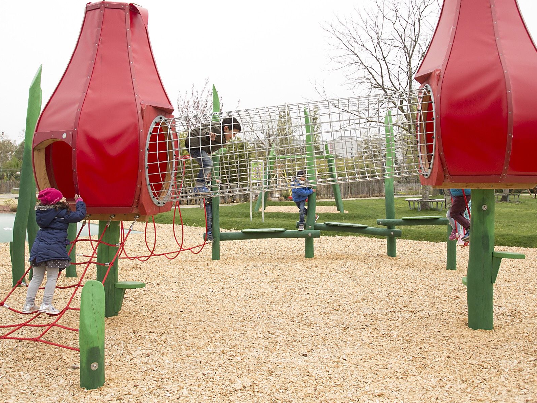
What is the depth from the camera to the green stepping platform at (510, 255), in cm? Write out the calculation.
Edge pixels: (492, 254), (525, 255)
Actual size parallel to the image plane ≈ 30.7 cm
Apparent size = sqrt((525 - 492)^2 + (255 - 254)^2) = 33 px
Focal length ≈ 450 px
Distance from the camera = focal length * actual size / apparent size = 450 * 30.7 / 33 = 418.6 cm
